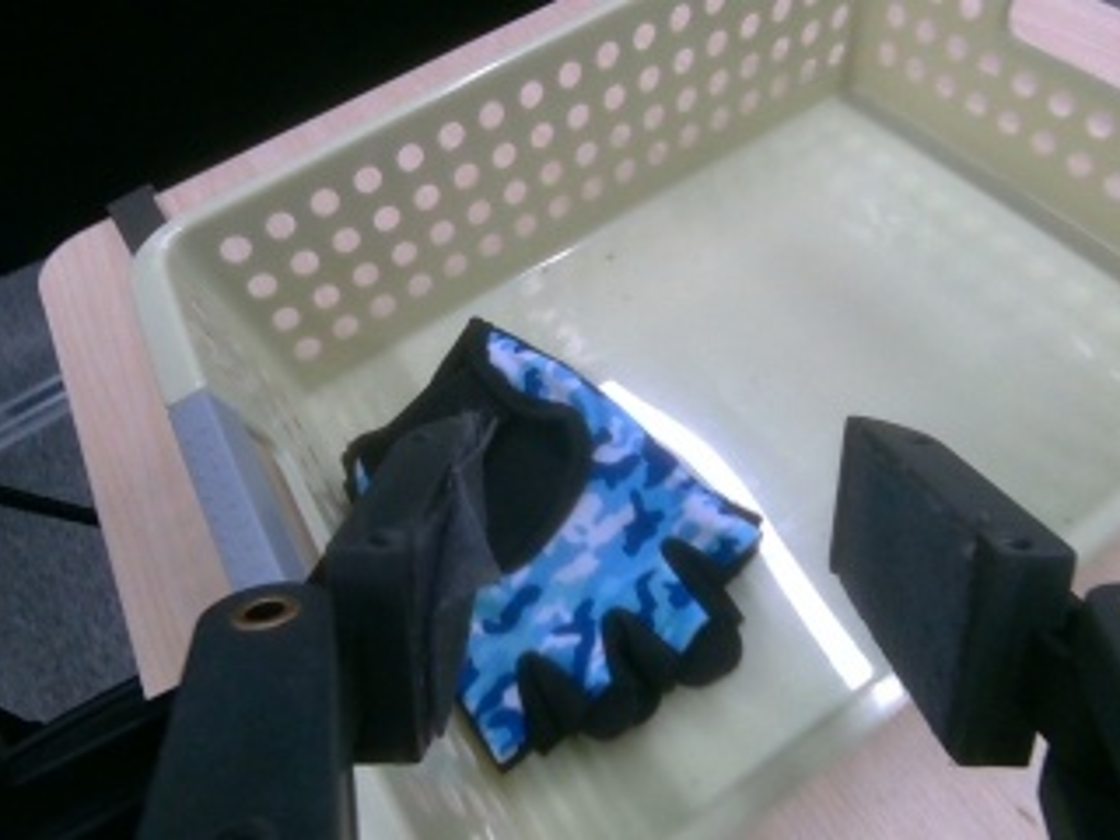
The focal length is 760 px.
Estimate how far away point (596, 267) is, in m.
0.291
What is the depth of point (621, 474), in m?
0.214
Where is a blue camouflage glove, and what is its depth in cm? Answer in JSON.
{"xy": [610, 617], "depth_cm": 20.0}
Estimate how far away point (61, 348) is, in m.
0.315
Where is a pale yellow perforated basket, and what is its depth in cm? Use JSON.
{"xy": [810, 208], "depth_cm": 29.3}
